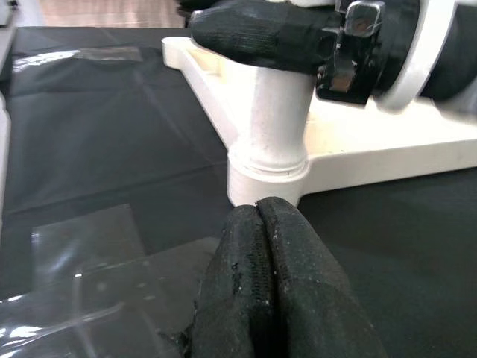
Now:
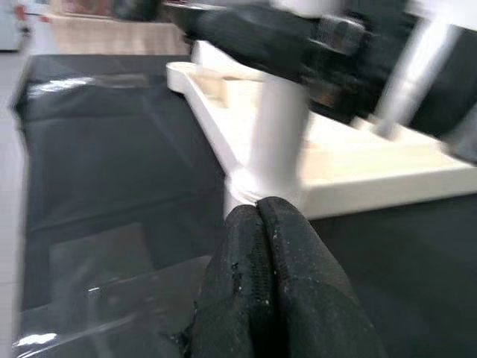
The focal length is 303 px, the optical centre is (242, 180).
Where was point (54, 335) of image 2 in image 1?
[36, 327]
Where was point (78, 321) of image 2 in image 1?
[62, 311]
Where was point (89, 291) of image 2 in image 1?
[75, 277]
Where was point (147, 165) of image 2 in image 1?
[139, 141]
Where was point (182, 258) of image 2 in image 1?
[178, 241]
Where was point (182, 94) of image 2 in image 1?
[179, 70]
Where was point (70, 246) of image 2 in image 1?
[54, 229]
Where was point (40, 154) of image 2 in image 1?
[23, 131]
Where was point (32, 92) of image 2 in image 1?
[14, 65]
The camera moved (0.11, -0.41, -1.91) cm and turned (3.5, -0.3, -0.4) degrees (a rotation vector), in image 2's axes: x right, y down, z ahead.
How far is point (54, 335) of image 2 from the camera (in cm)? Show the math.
Match in image 1: (36, 327)
Lens distortion: small
Without the rotation = (36, 327) rotated by (-3.5, 0.3, 0.4) degrees = (31, 349)
Disparity in x = 31 - 54 = -23 px
Pixels from centre = 31 - 242 = -211 px
Depth = (focal length · move right - pixels from centre · move ahead) / disparity = (303 · 0.11 - (-211) · (-1.91)) / (-23) = (33.33 - 403.01) / (-23) = -369.68 / (-23) = 16.1 cm
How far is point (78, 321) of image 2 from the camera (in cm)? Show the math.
Match in image 1: (62, 311)
Lens distortion: small
Without the rotation = (62, 311) rotated by (-3.5, 0.3, 0.4) degrees = (58, 332)
Disparity in x = 58 - 78 = -20 px
Pixels from centre = 58 - 242 = -184 px
Depth = (focal length · move right - pixels from centre · move ahead) / disparity = (303 · 0.11 - (-184) · (-1.91)) / (-20) = (33.33 - 351.44) / (-20) = -318.11 / (-20) = 15.9 cm
